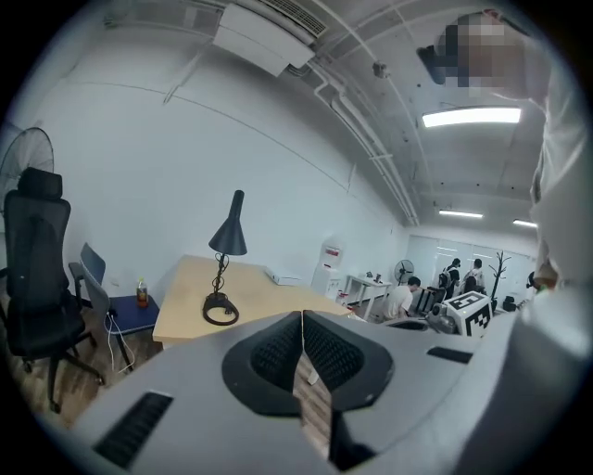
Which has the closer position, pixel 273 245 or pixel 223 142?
pixel 223 142

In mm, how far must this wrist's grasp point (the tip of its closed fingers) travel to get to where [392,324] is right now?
193

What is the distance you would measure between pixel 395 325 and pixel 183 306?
2.207 ft

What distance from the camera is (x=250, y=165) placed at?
50.47 inches

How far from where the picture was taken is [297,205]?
5.489 feet

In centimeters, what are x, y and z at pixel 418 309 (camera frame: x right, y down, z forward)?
(356.0, 212.0, 306.4)

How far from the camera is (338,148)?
1975 mm

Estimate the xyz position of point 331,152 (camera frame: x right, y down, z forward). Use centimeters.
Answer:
(51.6, -127.9, 189.0)

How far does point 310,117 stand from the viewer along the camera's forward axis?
160.0cm

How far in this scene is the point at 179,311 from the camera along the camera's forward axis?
15.48 inches

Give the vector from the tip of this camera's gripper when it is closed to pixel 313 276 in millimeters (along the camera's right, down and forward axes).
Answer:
(234, 511, 1876)

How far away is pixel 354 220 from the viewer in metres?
2.41

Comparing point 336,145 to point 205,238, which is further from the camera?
point 336,145

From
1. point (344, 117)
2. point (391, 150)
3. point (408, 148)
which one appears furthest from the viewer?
point (391, 150)

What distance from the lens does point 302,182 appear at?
1666 millimetres

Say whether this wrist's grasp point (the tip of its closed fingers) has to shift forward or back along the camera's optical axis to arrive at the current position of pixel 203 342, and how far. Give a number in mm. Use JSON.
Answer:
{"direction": "back", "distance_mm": 50}

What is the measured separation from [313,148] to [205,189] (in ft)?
4.71

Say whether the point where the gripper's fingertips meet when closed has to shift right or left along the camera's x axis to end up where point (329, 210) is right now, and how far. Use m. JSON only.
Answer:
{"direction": "right", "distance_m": 0.466}

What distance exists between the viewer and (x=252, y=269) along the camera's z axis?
1256 mm

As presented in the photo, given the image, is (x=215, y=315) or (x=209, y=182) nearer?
(x=215, y=315)

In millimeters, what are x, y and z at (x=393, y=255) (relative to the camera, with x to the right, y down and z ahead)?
(3159, 601, 4045)

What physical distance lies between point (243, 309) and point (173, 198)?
108.8 cm

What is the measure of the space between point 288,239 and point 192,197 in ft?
3.60

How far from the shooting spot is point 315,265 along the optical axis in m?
1.98

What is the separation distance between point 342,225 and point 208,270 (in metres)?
1.96

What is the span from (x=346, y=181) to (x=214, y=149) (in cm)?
191.9

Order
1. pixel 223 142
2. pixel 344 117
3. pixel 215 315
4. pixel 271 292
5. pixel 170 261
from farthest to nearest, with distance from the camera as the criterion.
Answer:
pixel 344 117
pixel 223 142
pixel 170 261
pixel 271 292
pixel 215 315
